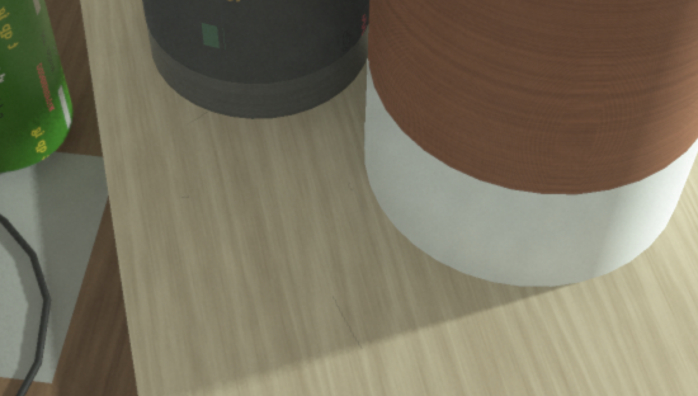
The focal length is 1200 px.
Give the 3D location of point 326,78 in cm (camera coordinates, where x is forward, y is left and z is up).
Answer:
(33.8, 0.6, 3.4)

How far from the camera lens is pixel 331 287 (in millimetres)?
309

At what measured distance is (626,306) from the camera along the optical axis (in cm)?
30.7

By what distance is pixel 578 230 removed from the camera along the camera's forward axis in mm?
291

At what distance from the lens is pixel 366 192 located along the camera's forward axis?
327mm

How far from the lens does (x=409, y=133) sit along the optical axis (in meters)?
0.286

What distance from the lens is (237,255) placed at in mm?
314

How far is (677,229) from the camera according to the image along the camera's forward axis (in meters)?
0.322

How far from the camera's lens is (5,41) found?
48.1 centimetres

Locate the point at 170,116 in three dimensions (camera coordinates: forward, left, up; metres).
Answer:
(0.342, 0.051, 0.023)

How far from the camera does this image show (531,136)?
262 mm

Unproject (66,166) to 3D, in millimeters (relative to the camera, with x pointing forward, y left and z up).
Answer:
(548, 129, 14)
